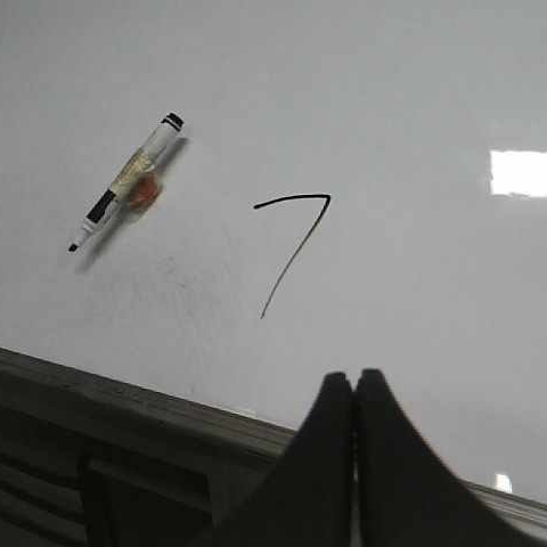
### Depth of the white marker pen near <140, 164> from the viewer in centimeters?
45.6 cm

